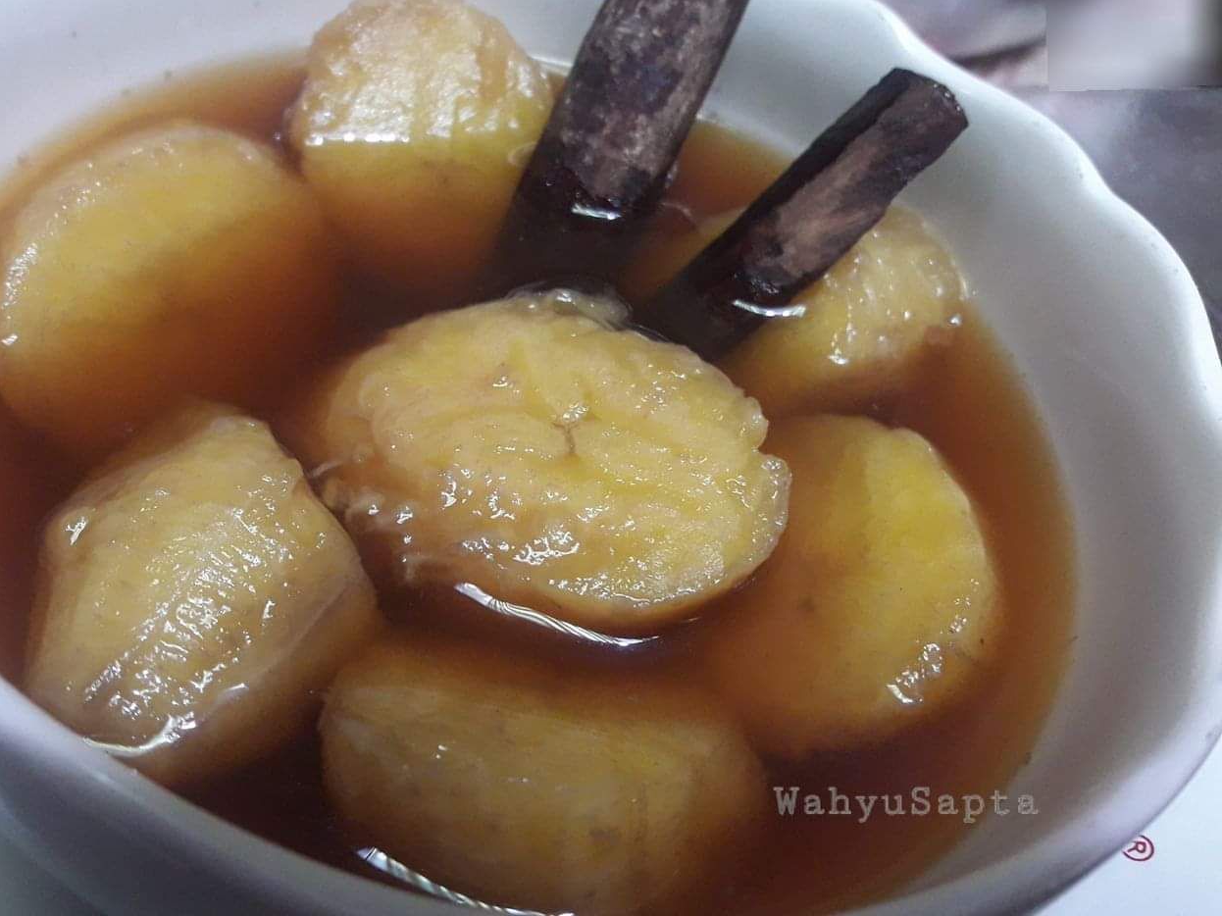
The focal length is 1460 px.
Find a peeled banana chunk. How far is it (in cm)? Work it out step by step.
Position in the image: (551, 462)
Endpoints: (323, 411), (785, 517)
Span in the image = √((785 - 323)² + (517 - 411)²) = 474 px
Real span ≈ 4.4 cm
Distance = focal length · real span / span in the image = 1460 · 4.4 / 474 = 13.6 cm
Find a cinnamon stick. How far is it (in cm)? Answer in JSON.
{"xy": [619, 117], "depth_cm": 15.4}
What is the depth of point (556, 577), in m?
0.134
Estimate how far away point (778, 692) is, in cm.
13.6
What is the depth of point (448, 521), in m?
0.135
